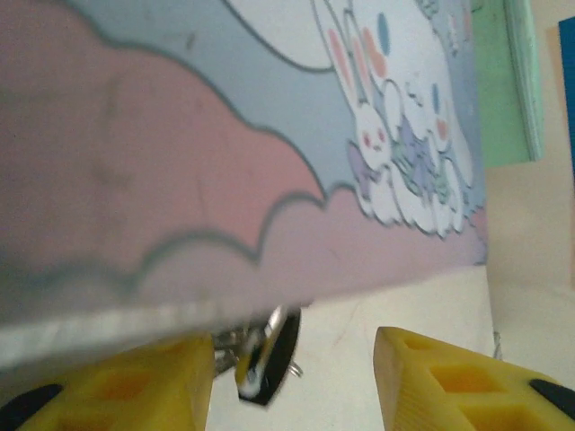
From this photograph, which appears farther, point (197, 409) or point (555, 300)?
point (555, 300)

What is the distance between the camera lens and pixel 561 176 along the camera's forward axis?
0.54 m

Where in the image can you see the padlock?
(271, 355)

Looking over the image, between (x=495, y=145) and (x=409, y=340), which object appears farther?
(x=495, y=145)

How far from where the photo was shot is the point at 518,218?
0.58m

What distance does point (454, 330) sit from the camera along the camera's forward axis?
14.80 inches

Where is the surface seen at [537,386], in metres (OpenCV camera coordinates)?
(0.044, 0.030, 0.061)

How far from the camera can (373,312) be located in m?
0.22

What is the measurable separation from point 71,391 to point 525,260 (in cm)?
68.6

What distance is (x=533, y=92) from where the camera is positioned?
0.35 metres

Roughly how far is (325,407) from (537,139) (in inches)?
15.31

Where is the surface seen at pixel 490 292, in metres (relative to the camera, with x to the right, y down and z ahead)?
(0.363, 0.138, 0.626)

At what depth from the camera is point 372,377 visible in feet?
0.70

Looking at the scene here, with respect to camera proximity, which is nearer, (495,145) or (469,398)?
(469,398)

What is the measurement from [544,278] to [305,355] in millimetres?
589

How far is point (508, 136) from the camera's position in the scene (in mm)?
402

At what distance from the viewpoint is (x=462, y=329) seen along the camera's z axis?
40.6 cm

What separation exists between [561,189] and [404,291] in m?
0.45

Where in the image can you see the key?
[231,341]
